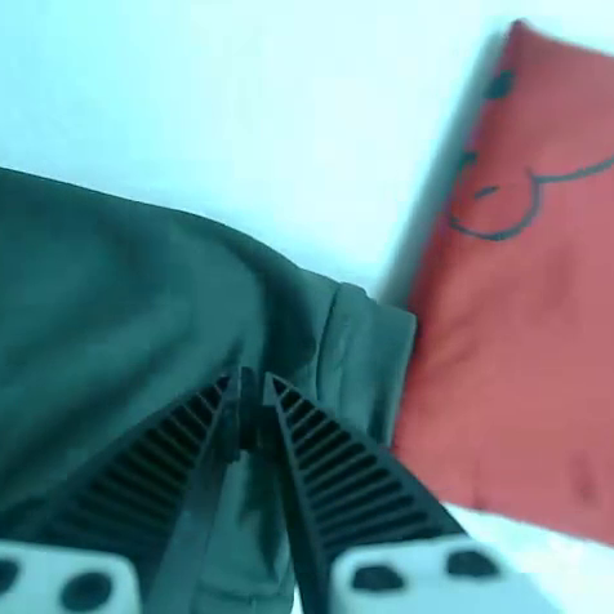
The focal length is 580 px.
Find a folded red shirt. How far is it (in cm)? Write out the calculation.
Location: (584, 305)
Edge pixels: (541, 35), (541, 525)
Apparent size = 525 - 35 = 490 px
True size ≈ 15.1 cm
Distance = focal length * true size / apparent size = 580 * 15.1 / 490 = 17.9 cm
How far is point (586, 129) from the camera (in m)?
0.168
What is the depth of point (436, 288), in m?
0.176
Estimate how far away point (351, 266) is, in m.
0.191
